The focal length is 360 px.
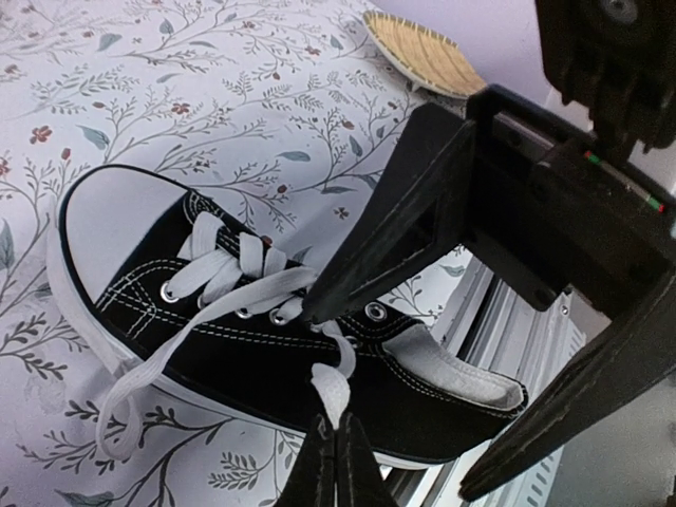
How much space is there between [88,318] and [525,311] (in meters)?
0.324

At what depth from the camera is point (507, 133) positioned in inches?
4.35

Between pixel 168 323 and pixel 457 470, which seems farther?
pixel 457 470

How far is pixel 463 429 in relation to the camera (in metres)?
0.157

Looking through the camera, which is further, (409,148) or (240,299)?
(240,299)

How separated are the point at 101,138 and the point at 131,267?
12.1cm

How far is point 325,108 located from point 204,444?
0.898 ft

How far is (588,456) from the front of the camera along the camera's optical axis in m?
0.244

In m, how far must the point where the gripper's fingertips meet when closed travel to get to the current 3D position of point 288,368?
0.063

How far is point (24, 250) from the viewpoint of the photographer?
0.145 metres

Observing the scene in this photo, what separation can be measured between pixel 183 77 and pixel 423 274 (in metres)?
0.243

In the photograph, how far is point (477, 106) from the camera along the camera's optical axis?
0.370 ft

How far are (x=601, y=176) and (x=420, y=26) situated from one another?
47.2 cm

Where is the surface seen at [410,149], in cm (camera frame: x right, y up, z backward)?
(2.3, 3.0, -10.6)

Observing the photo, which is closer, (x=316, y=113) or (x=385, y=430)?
(x=385, y=430)

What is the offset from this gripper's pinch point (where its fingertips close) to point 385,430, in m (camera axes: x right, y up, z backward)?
(0.023, -0.034, -0.061)

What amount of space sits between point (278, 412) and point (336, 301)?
0.223 feet

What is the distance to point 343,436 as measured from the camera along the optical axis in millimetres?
81

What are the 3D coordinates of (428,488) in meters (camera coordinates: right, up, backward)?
(0.056, -0.144, -0.179)

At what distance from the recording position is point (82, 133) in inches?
7.49

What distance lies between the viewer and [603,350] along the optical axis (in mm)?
69

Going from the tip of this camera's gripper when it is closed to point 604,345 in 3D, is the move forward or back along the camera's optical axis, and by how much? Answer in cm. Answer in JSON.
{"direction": "back", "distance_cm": 2.4}

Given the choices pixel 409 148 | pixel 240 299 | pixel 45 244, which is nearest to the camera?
pixel 409 148

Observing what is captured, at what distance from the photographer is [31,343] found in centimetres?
12.8

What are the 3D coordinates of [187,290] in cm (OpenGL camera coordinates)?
(-6.1, -1.7, -14.0)

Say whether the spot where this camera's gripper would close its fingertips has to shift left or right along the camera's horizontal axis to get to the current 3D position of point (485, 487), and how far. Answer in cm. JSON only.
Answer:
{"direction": "right", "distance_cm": 3.7}

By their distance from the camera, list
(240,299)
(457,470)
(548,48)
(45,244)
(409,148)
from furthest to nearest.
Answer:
(457,470)
(45,244)
(240,299)
(409,148)
(548,48)
